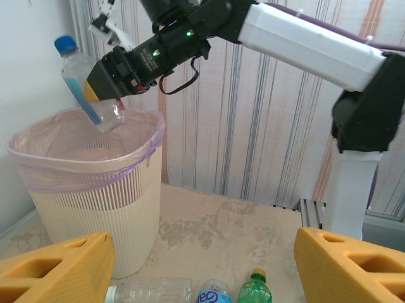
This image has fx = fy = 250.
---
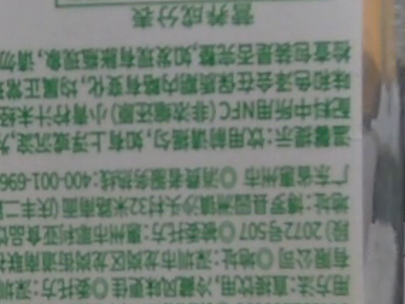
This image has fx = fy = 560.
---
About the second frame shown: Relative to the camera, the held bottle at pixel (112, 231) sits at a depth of 5.5 centimetres.
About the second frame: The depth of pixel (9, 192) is 5.3 centimetres.
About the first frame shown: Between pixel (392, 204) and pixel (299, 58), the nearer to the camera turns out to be pixel (299, 58).
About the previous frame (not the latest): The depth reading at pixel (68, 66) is 38.9 centimetres.
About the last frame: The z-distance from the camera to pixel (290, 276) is 5.7 centimetres.
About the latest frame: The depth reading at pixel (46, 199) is 5.3 centimetres.
